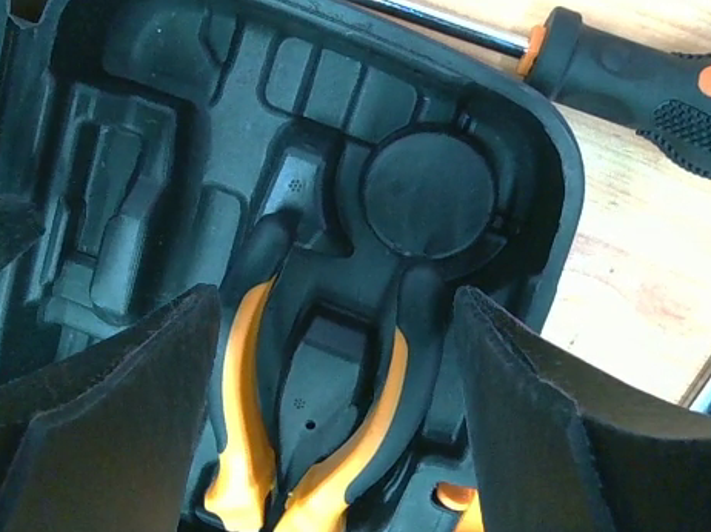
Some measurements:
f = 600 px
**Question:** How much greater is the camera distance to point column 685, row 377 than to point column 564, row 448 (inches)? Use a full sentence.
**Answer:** The front-to-back separation from point column 564, row 448 back to point column 685, row 377 is 4.5 inches.

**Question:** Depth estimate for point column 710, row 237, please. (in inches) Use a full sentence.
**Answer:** The image puts point column 710, row 237 at a depth of 6.8 inches.

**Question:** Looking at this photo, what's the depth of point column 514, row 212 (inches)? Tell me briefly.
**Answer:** Point column 514, row 212 sits 6.4 inches from the camera.

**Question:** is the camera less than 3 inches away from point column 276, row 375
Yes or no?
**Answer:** No

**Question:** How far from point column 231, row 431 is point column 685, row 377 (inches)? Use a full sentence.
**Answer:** From point column 685, row 377 to point column 231, row 431 it is 5.4 inches.

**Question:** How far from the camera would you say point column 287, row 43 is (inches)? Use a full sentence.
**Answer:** Point column 287, row 43 lies at roughly 6.4 inches from the camera.

